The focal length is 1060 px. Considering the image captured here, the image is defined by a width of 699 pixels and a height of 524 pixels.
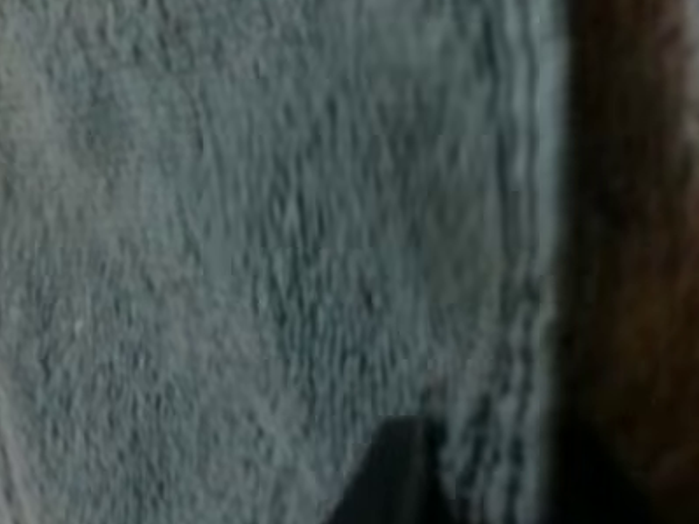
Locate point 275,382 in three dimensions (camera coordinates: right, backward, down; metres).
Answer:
(-0.011, -0.165, 0.018)

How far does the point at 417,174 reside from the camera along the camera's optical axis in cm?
13.1

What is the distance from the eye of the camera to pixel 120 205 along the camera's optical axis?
18.2 centimetres

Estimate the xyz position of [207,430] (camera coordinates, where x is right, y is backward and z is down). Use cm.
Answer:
(-2.4, -18.4, 2.8)

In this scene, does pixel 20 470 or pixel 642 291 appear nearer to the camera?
pixel 642 291

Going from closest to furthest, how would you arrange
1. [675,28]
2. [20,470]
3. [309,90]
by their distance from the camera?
[675,28]
[309,90]
[20,470]

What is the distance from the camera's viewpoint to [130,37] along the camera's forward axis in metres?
0.163

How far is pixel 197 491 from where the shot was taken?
0.623 feet

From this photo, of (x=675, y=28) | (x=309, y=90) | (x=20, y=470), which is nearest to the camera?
(x=675, y=28)

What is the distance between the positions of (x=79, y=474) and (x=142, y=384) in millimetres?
33

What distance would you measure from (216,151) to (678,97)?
7.4 centimetres

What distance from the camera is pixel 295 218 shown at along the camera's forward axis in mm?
149

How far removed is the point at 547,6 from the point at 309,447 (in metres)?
0.079

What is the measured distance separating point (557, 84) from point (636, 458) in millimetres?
43

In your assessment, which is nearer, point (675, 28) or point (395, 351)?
point (675, 28)

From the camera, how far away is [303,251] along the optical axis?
5.91 inches

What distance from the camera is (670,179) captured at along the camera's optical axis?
0.349 feet

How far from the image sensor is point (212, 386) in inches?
7.04

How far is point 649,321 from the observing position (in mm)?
115

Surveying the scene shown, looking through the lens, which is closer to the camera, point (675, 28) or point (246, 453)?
point (675, 28)

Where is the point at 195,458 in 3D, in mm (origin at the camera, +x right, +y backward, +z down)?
(-26, -189, 34)
